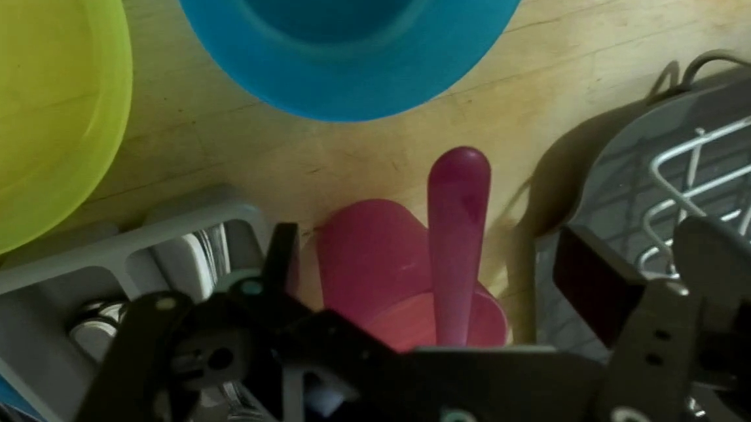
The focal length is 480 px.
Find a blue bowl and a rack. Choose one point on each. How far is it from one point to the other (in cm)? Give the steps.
Blue bowl: pixel (346, 91), depth ≈ 18.4 cm
Rack: pixel (633, 193), depth ≈ 26.7 cm
Offset in the image plane ≈ 16.6 cm
Depth offset = 26.7 − 18.4 = 8.3 cm
Total distance = √(offset in the image plane² + depth offset²) = √(16.6² + 8.3²) = 18.6 cm
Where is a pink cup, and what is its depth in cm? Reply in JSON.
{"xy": [368, 252], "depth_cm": 21.6}
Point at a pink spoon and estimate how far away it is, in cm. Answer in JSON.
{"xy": [459, 232], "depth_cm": 16.0}
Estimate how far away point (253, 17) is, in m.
0.190
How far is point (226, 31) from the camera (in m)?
0.167
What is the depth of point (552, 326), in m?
0.323
